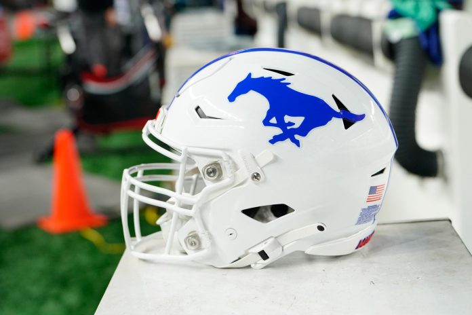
The longest side of the orange traffic cone located at x=69, y=191 is approximately 24.6 cm.
The estimated width of the helmet chin strap located at x=275, y=248 is 2.7 cm.
The distance of the white football helmet located at x=263, y=162 from the orange traffic cone located at x=69, y=191 is about 116.4 cm.
Measured from the camera, the white football helmet located at x=263, y=162 is 112.3 cm away.
Between the orange traffic cone located at x=69, y=191 and the helmet chin strap located at x=275, y=248, the more distant from the lens is the orange traffic cone.
The real-world width of the white football helmet located at x=263, y=162 is close to 25.8 cm.
